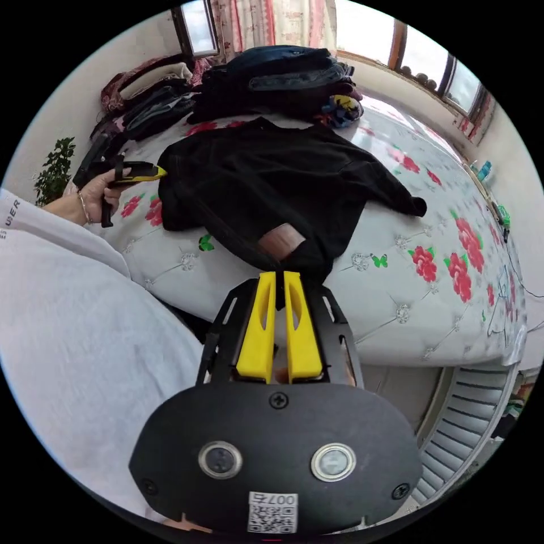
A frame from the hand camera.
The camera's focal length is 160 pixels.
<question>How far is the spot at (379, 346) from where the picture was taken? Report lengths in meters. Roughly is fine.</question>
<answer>Around 0.25 m.</answer>
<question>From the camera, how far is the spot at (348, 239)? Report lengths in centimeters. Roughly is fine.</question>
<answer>Around 30 cm.</answer>
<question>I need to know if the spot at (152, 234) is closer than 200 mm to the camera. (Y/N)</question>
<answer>N.</answer>
